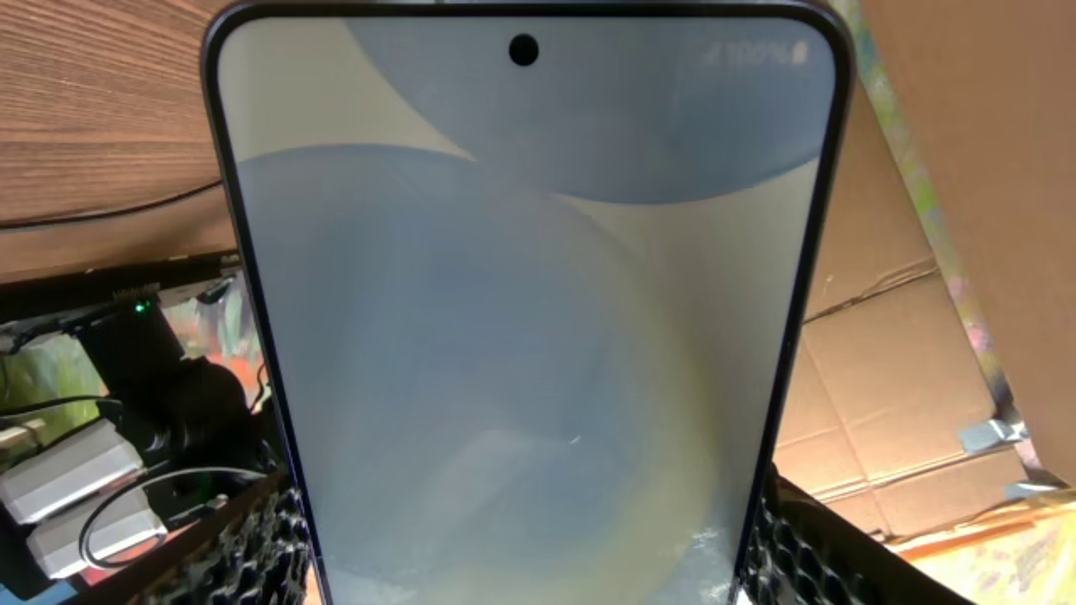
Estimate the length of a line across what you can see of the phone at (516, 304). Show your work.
Actual span ≈ 7.3 cm
Opposite edges: (253, 304), (804, 304)
Span in the image = 804 − 253 = 551 px
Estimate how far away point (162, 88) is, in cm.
25.2
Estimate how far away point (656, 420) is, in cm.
7.9
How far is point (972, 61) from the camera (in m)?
0.575
